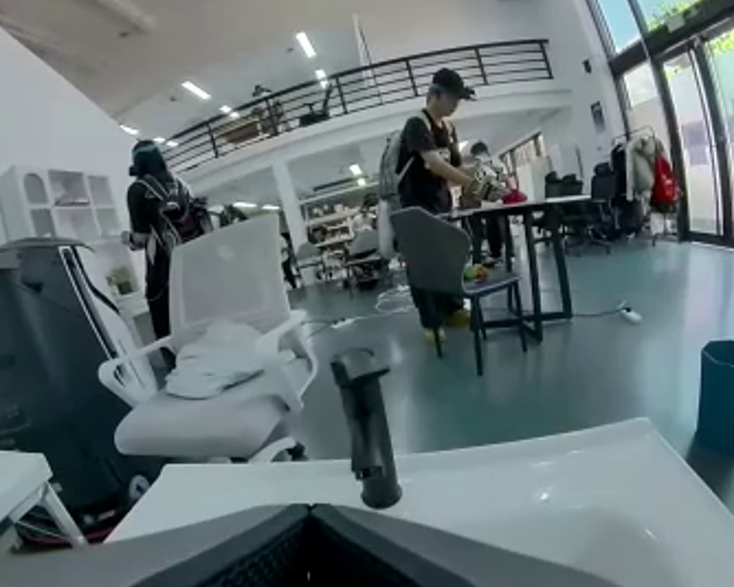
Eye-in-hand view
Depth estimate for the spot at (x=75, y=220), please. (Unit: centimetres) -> 195.8
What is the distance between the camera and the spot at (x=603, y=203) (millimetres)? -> 3827
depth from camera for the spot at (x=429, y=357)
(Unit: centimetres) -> 188.8
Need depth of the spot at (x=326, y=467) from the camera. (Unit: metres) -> 0.385
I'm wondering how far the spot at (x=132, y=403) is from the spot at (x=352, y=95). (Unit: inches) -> 244.6
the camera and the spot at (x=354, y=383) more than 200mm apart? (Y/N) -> Y.
